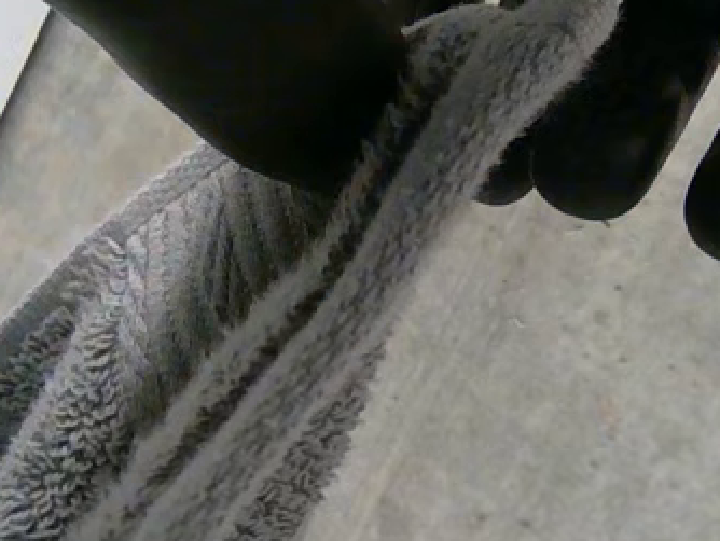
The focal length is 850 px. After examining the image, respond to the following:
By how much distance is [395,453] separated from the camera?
29.97 inches

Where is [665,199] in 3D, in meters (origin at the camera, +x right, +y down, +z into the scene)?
(0.252, -0.059, 0.676)

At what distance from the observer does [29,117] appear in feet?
3.217

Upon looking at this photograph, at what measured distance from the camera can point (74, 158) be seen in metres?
0.949

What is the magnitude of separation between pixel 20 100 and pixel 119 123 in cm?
13.8

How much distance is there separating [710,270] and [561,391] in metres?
0.158

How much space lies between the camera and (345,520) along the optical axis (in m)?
0.776

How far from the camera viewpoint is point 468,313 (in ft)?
2.435

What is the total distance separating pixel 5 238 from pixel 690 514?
2.492 feet

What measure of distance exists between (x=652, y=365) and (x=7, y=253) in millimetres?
694

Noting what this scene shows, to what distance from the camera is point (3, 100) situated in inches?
38.32

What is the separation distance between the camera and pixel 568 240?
2.325ft

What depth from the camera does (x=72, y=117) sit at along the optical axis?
0.955 m

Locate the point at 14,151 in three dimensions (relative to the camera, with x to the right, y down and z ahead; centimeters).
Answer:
(-37.3, -13.0, 98.6)

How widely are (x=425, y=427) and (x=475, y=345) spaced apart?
0.086 metres

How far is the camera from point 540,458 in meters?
0.703

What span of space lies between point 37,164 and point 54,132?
40 mm

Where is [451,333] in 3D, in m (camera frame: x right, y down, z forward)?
(0.082, 0.055, 0.747)
